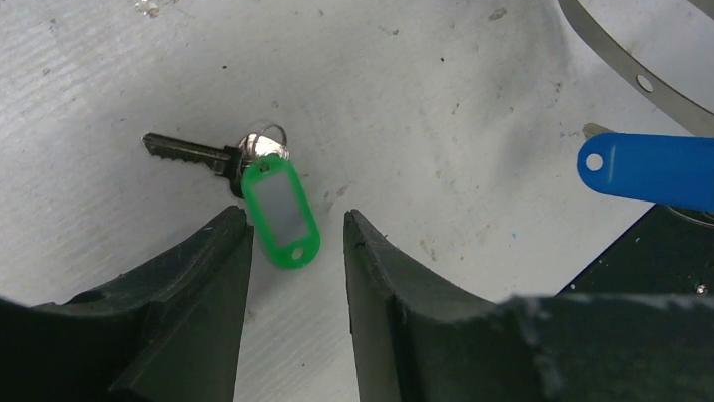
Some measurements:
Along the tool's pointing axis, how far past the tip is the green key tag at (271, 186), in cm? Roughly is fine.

2 centimetres forward.

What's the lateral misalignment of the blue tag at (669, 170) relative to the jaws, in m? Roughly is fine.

0.12 metres right, more or less.

